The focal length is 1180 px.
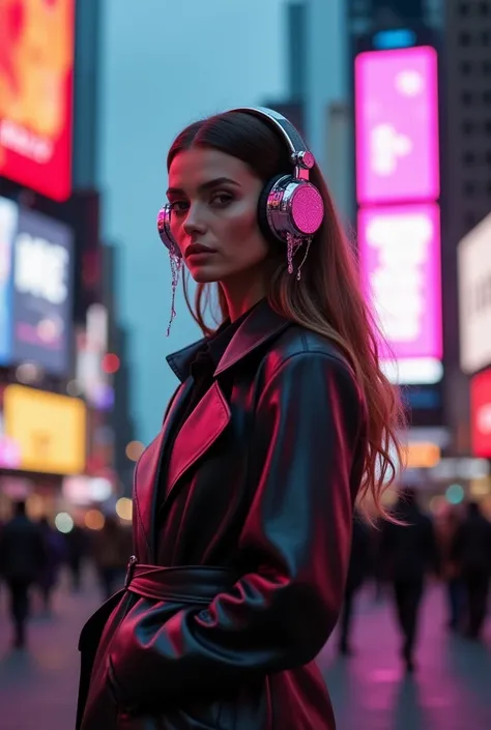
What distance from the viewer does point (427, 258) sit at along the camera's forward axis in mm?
36406

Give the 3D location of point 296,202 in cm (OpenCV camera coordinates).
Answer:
(9, -29, 208)

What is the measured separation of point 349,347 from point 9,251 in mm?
37691

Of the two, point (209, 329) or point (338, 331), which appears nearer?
point (338, 331)

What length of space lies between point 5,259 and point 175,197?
37.1 metres

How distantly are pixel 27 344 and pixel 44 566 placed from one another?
89.0 feet

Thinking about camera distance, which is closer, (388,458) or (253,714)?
(253,714)

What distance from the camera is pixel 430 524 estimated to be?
40.2ft

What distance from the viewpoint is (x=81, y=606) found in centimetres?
2111

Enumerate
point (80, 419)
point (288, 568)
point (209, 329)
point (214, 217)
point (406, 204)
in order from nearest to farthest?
point (288, 568) < point (214, 217) < point (209, 329) < point (406, 204) < point (80, 419)

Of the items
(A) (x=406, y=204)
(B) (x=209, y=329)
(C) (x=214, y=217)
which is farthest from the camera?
(A) (x=406, y=204)

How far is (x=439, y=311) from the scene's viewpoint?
3672cm

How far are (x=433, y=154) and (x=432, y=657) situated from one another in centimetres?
2648

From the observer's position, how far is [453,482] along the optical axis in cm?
5984

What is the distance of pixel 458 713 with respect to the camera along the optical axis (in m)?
8.08

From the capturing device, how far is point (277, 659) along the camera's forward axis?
69.8 inches

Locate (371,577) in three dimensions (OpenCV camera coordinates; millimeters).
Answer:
(3144, 5305, 29594)

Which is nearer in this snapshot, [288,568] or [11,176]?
[288,568]

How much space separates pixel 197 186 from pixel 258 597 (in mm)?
744

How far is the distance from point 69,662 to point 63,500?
53.0 meters

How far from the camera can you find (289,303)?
6.84 ft

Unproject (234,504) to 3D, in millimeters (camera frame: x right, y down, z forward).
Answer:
(-17, 225, 1905)

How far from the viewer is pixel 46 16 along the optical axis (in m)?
44.1
